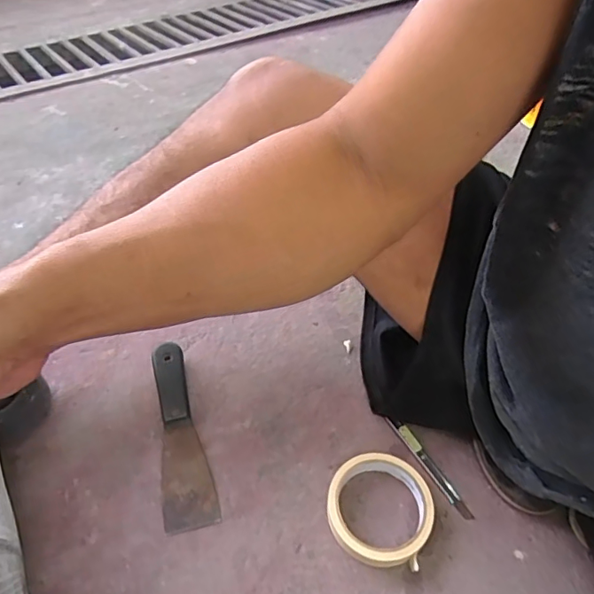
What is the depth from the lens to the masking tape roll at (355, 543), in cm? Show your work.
Edge pixels: (380, 452), (380, 567)
Actual size across the view: about 10.3 cm
Size in pixels = 567 - 452 = 115 px
Focal length: about 510 px
Distance = focal length * actual size / size in pixels = 510 * 10.3 / 115 = 45.7 cm
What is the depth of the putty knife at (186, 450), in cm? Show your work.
Edge pixels: (169, 342), (192, 530)
Actual size across the view: about 19.2 cm
Size in pixels = sqrt((192 - 169)^2 + (530 - 342)^2) = 189 px
Distance = focal length * actual size / size in pixels = 510 * 19.2 / 189 = 51.8 cm
